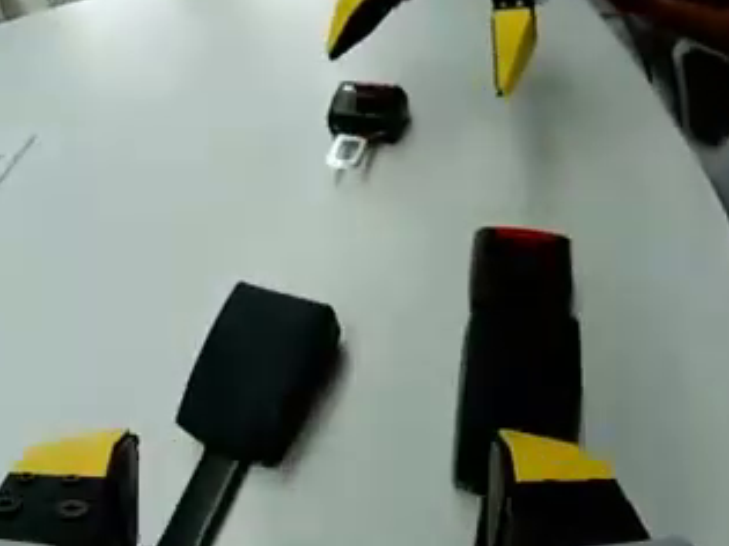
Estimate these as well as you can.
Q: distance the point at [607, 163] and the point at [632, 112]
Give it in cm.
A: Roughly 7.8 cm.
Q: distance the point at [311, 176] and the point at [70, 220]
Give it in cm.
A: Roughly 17.4 cm.
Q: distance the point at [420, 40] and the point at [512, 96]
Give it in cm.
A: Roughly 12.1 cm.
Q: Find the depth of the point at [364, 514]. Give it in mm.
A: 182 mm from the camera.
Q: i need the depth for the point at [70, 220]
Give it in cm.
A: It's 29.7 cm away.
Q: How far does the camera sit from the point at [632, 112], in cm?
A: It's about 33.2 cm away.
